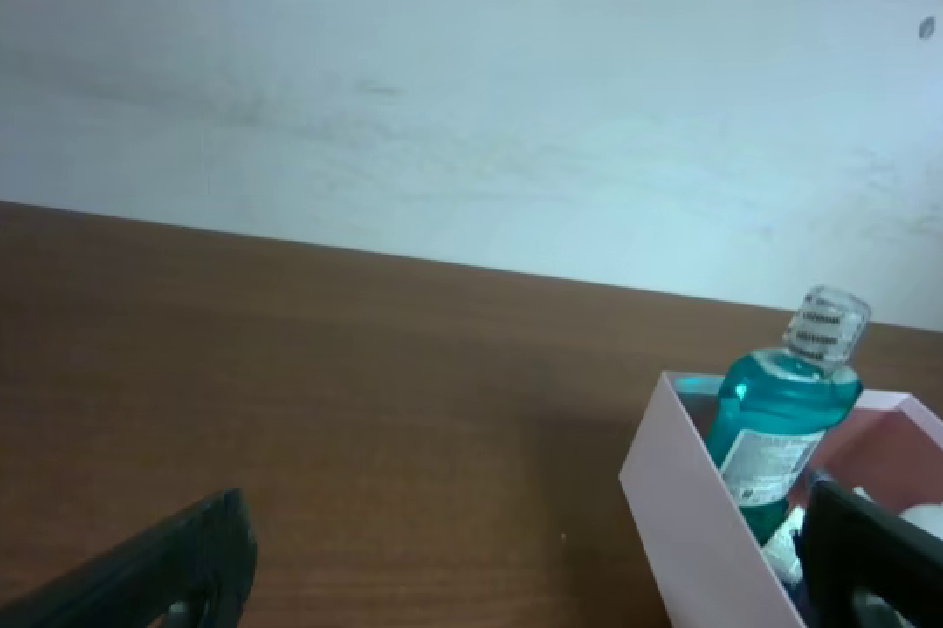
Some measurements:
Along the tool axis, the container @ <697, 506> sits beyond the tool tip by 14.9 centimetres.
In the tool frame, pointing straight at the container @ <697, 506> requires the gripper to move down.
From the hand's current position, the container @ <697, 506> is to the right.
